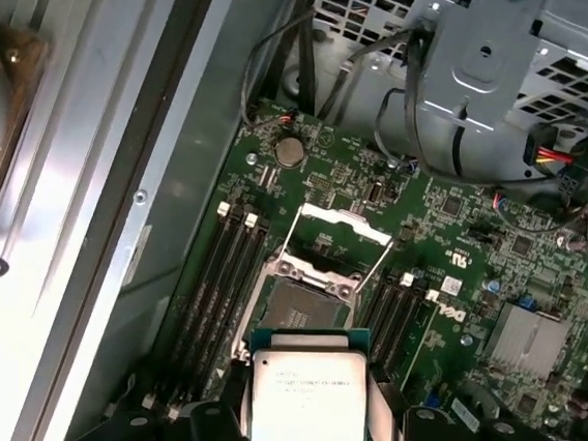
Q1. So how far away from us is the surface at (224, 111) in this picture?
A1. 9.7 inches.

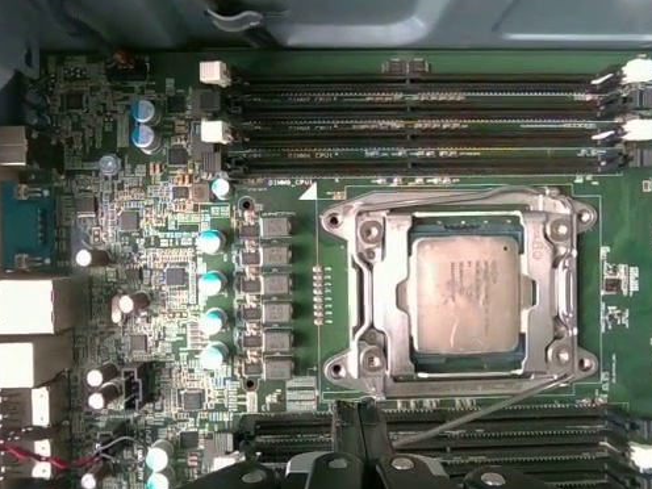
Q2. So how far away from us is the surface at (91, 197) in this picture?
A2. 7.7 inches.

